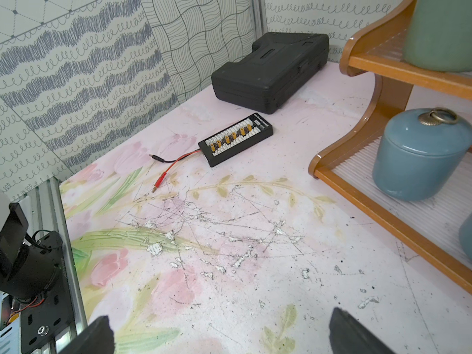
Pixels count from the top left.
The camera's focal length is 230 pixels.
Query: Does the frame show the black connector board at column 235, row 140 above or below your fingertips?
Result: Above
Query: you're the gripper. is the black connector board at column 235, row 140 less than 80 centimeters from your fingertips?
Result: Yes
